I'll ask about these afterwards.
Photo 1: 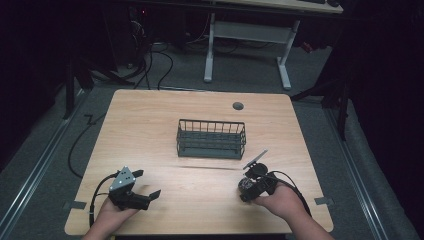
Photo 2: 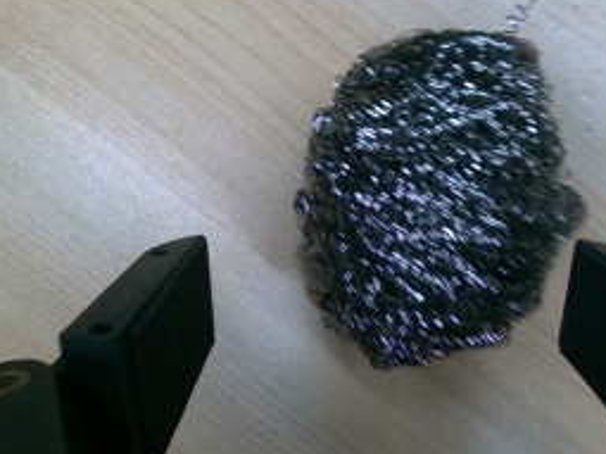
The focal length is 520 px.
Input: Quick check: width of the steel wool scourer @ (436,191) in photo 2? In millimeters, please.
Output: A grasp on the steel wool scourer @ (436,191) in photo 2 requires a jaw opening of about 49 mm.
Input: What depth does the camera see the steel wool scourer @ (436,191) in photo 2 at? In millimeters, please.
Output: The picture puts the steel wool scourer @ (436,191) in photo 2 at a depth of 88 mm.
